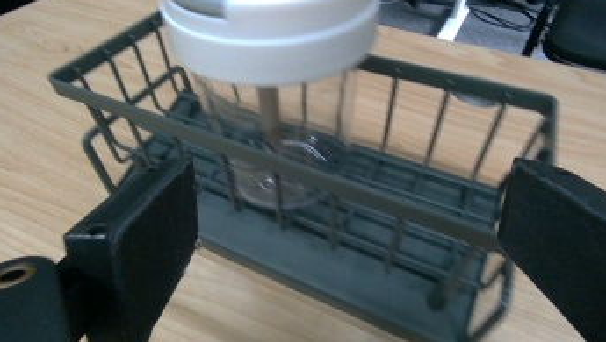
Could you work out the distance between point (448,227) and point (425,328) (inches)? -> 3.3 inches
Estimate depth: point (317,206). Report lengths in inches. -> 8.9 inches
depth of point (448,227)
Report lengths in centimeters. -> 13.1 centimeters
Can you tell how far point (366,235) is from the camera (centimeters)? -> 21.3 centimeters
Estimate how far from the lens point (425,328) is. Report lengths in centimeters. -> 19.0 centimeters
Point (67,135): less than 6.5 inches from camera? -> no
